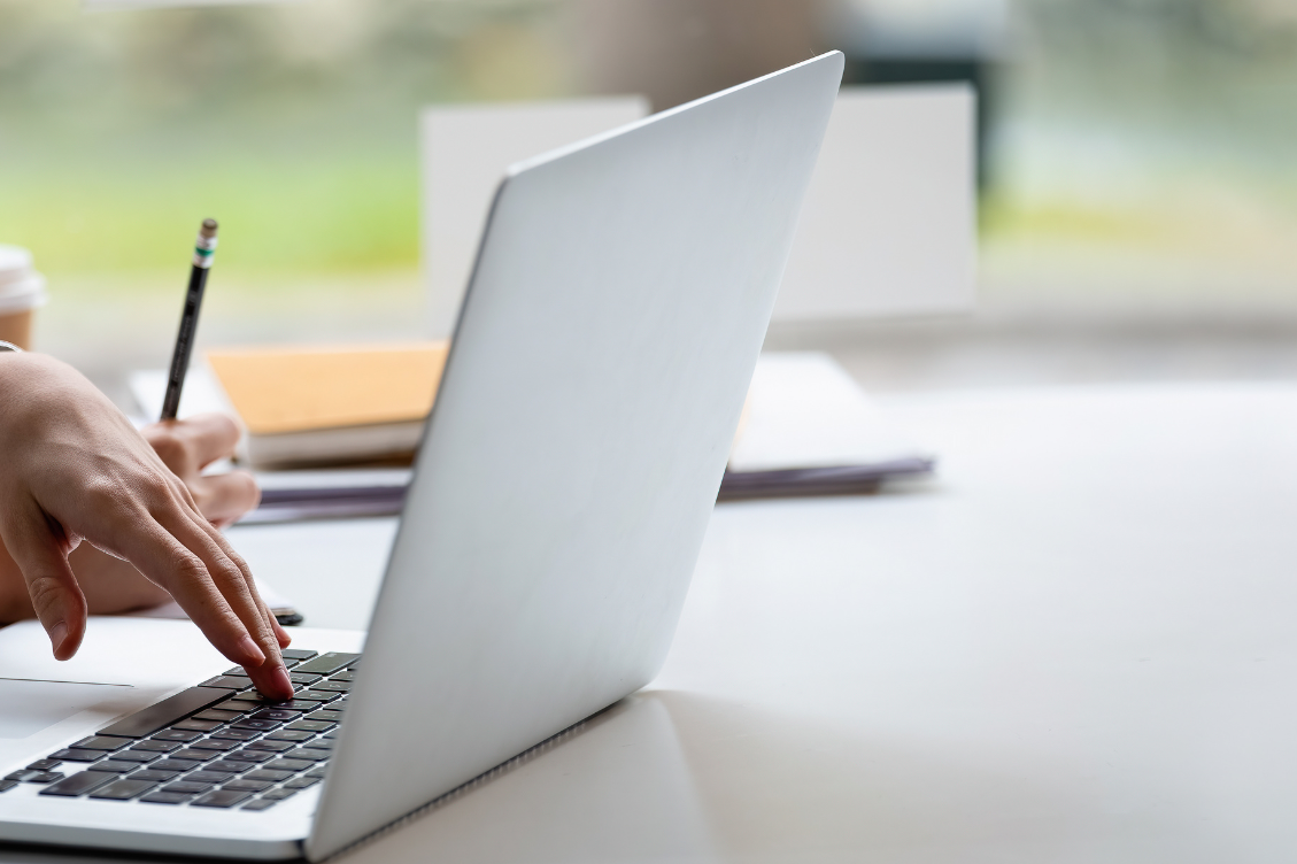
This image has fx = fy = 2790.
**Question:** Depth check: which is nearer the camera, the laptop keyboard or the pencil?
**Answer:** the laptop keyboard

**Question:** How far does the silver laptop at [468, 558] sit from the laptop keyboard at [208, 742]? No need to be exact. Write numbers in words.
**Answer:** twelve centimetres

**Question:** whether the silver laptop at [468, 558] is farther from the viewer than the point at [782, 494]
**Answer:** no

